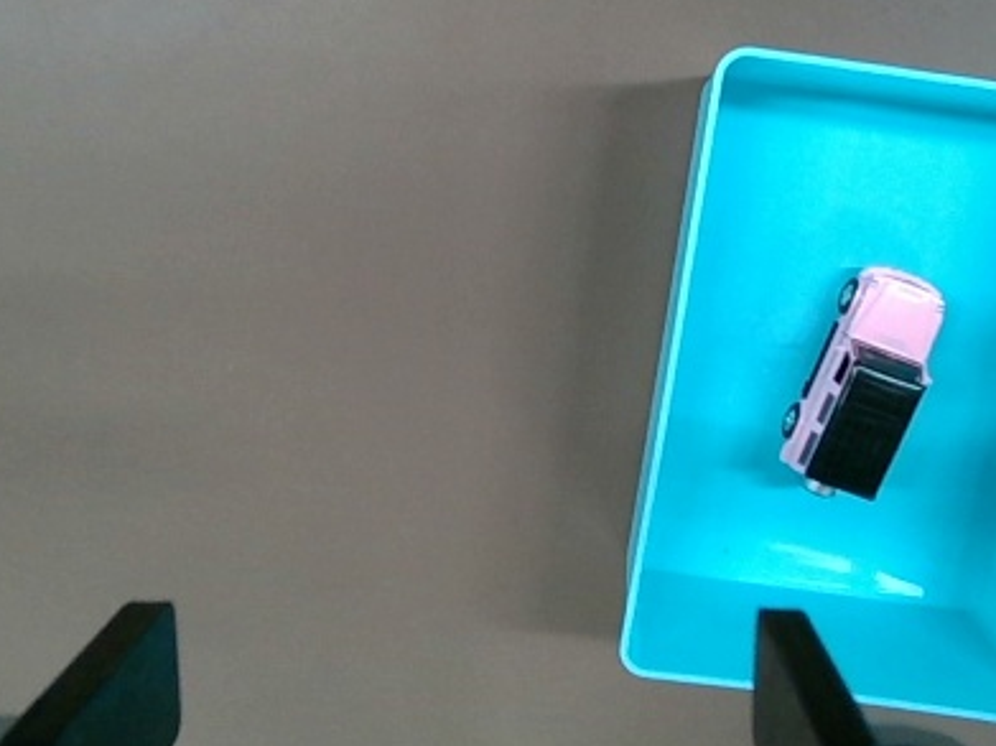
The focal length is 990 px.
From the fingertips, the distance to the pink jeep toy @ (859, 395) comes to 40.7cm.
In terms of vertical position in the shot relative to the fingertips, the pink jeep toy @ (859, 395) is further up.
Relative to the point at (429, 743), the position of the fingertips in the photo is higher.
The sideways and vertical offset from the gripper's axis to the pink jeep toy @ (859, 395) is 18.5cm to the right and 4.9cm down.
